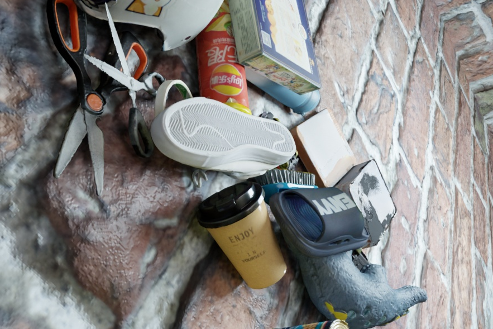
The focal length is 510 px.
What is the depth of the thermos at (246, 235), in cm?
67.6
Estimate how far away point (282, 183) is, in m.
0.792
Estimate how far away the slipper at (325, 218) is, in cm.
76.7
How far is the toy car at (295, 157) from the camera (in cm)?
84.8
